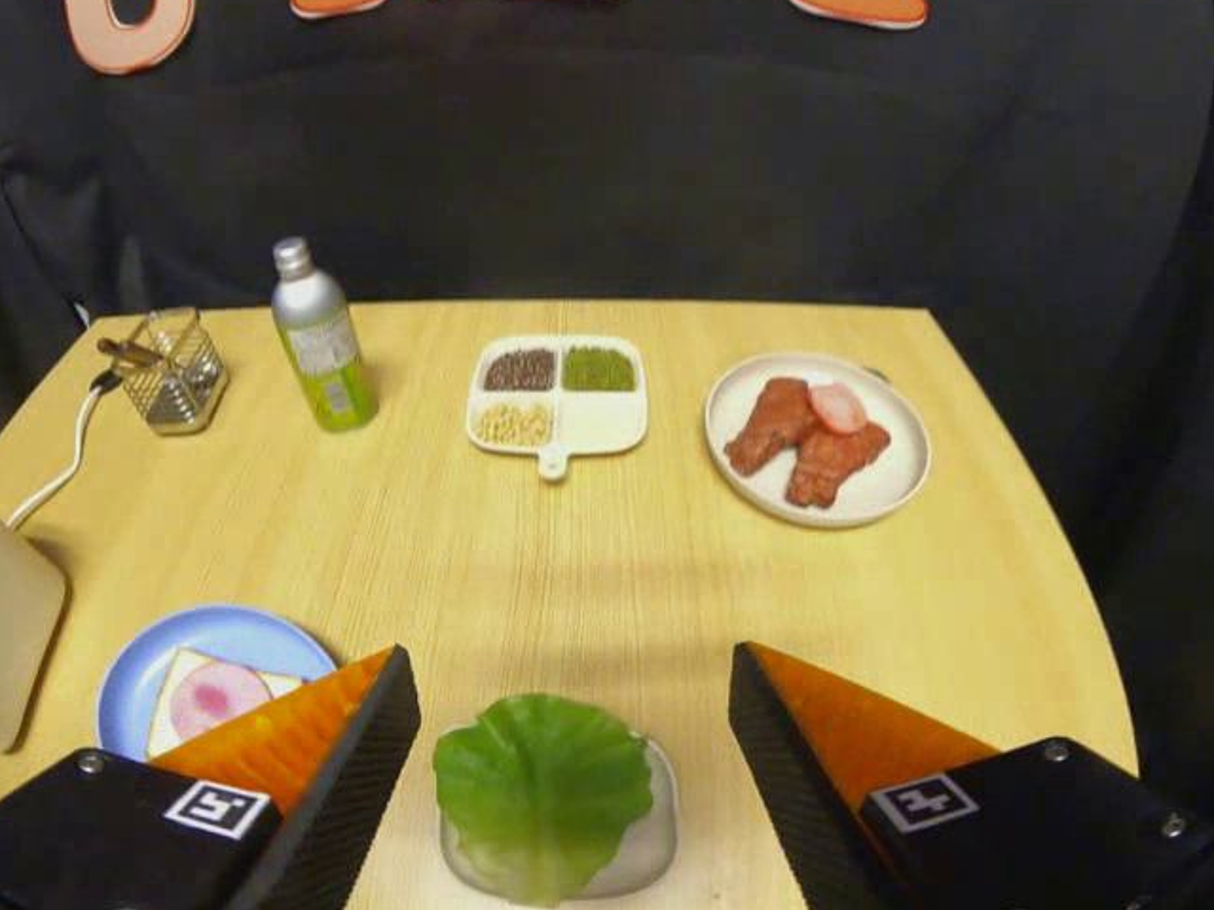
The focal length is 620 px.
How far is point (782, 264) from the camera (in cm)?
67.7
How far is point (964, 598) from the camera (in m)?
0.37
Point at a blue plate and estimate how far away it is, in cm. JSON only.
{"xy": [238, 639], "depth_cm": 35.6}
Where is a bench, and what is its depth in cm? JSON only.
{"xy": [522, 554], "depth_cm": 43.9}
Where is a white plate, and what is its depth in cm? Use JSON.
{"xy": [818, 440], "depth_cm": 48.3}
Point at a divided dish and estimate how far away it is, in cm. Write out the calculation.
Location: (560, 395)
Opposite edges: (467, 407), (649, 407)
Apparent size = 649 - 467 = 182 px
Physical size ≈ 16.4 cm
Distance = focal length · physical size / apparent size = 620 · 16.4 / 182 = 55.9 cm
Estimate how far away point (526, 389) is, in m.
0.57
